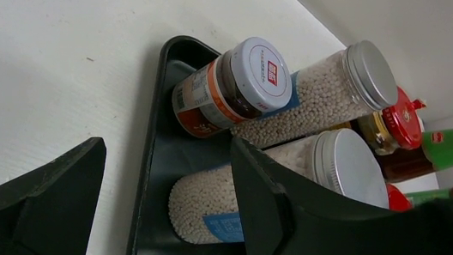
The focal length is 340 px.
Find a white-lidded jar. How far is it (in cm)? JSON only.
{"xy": [350, 85], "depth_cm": 26.0}
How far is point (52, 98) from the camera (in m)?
0.250
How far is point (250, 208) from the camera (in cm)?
11.3
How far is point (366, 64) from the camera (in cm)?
25.4
